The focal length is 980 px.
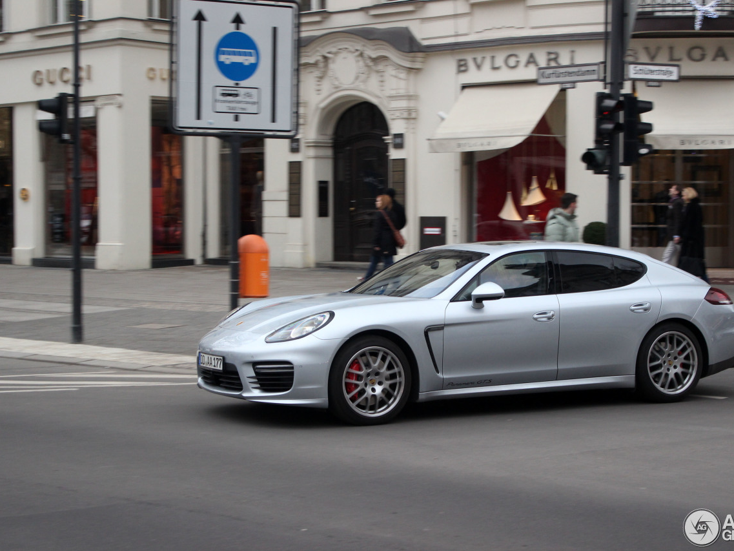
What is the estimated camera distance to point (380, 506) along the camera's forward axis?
5.12m

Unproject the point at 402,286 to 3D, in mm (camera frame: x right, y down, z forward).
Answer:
(286, 88, 7887)

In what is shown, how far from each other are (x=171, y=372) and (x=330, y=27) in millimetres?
13859

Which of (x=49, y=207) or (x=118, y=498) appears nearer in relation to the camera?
(x=118, y=498)

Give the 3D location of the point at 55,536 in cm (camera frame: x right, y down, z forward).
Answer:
(-146, 122, 459)

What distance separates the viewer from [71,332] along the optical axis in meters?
12.4

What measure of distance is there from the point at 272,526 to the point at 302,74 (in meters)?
18.9

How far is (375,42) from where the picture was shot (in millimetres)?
21188

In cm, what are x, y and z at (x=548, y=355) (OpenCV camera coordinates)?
(142, 63, 766)

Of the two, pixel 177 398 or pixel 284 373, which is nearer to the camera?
pixel 284 373

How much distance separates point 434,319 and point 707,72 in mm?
13871

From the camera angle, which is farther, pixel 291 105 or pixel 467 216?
pixel 467 216

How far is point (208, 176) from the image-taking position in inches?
964

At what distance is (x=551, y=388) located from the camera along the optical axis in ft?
25.4

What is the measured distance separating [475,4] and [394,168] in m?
3.81

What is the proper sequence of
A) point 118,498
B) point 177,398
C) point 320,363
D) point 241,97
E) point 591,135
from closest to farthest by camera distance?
point 118,498, point 320,363, point 177,398, point 241,97, point 591,135

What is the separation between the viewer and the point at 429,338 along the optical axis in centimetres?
725

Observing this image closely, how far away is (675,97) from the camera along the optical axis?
62.6 ft

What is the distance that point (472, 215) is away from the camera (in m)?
21.1

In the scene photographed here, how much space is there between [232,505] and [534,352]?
3.25 m

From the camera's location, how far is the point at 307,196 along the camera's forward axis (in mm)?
22670

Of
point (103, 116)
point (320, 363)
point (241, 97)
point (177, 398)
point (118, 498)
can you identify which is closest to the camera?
point (118, 498)

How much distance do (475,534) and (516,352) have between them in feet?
9.85
